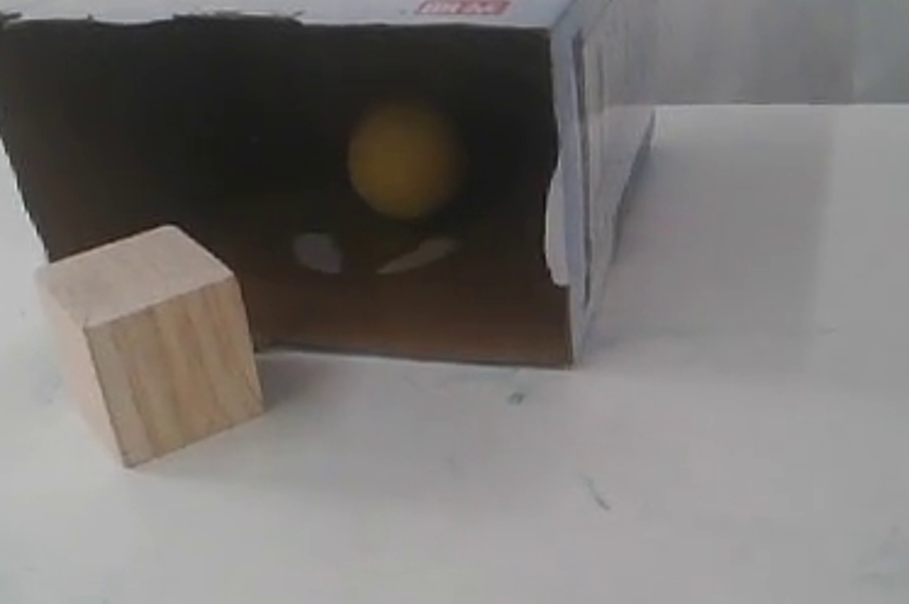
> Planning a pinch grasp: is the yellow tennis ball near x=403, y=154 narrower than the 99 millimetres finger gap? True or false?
true
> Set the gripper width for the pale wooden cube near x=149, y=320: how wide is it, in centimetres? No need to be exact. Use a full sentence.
The width of the pale wooden cube near x=149, y=320 is 7 centimetres.
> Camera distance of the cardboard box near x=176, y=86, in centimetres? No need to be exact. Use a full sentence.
The depth of the cardboard box near x=176, y=86 is 46 centimetres.
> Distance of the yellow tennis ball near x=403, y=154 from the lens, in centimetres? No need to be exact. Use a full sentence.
The yellow tennis ball near x=403, y=154 is at a depth of 44 centimetres.
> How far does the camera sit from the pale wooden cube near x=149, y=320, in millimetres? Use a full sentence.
The depth of the pale wooden cube near x=149, y=320 is 426 millimetres.
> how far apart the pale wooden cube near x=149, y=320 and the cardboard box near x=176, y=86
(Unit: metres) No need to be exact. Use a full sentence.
The straight-line distance between the pale wooden cube near x=149, y=320 and the cardboard box near x=176, y=86 is 0.10 metres.
